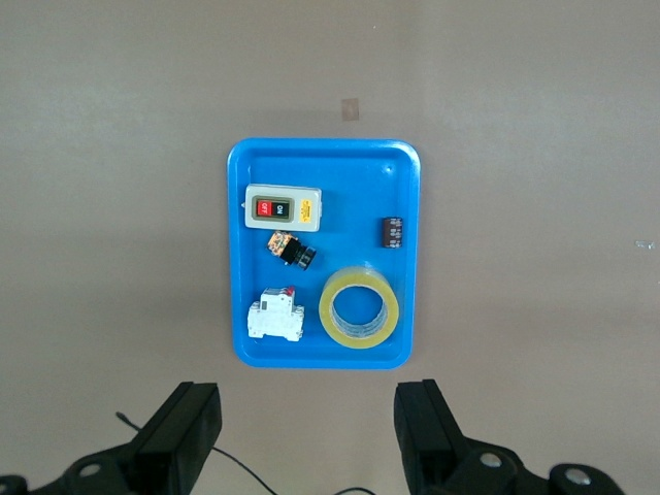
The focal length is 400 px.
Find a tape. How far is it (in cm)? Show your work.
Location: (327, 308)
Opposite edges: (339, 270), (376, 345)
Size in pixels = sqrt((376 - 339)**2 + (345 - 270)**2) = 84 px
True size ~ 11.8 cm
Distance from the camera = focal length * true size / size in pixels = 400 * 11.8 / 84 = 56.2 cm
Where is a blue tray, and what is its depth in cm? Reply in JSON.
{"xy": [351, 196], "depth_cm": 57.2}
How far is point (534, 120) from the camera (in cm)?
55.1
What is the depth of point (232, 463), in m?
0.658
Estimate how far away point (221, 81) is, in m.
0.546
